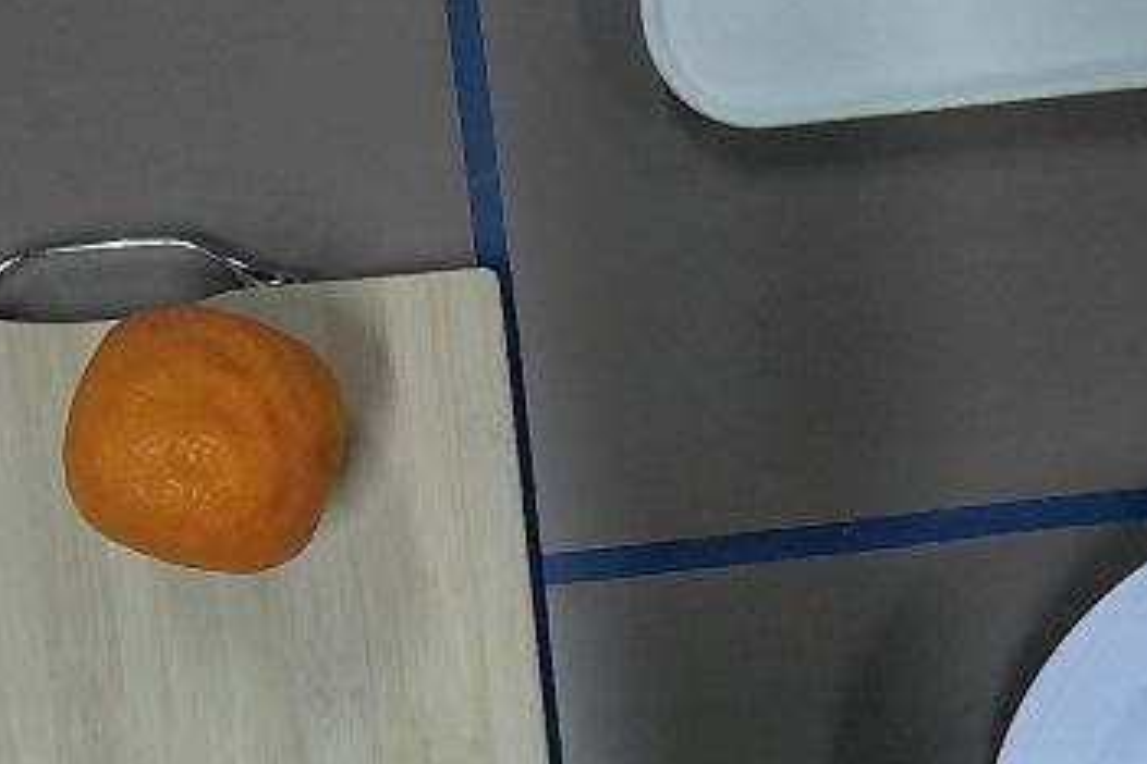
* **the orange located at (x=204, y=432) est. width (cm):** 6.9
